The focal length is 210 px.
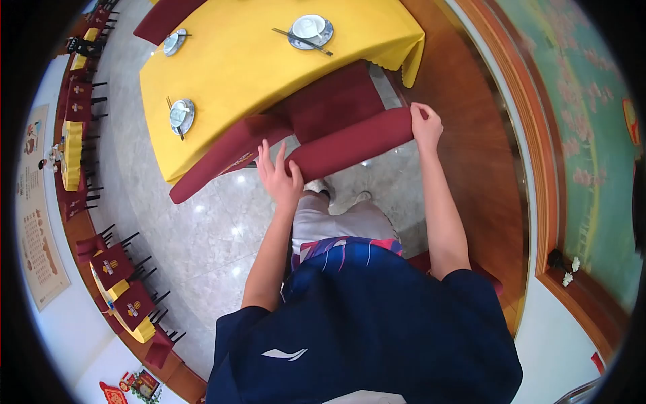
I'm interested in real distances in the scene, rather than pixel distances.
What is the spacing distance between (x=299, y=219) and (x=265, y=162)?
294 mm

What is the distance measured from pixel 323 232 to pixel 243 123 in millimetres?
386

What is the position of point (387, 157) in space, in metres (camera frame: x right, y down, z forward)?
(0.379, -0.351, 1.399)

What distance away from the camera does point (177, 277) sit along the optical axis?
6.263ft

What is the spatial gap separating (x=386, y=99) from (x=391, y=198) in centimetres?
70.4

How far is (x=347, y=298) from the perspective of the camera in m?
0.288

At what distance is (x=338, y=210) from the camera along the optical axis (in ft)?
4.899

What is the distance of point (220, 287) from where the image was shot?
1787 mm

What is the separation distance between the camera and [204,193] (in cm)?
155.9

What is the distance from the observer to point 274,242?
1.432 feet

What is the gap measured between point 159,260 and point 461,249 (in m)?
2.996

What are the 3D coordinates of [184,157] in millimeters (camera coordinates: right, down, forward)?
(-654, -215, 711)

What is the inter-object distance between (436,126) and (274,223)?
1.413 feet

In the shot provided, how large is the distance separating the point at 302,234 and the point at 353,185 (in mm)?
826

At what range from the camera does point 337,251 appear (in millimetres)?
462

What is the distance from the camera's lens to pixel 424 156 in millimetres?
406

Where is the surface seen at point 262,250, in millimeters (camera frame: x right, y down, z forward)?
(-161, 98, 438)

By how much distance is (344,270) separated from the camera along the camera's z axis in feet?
1.292
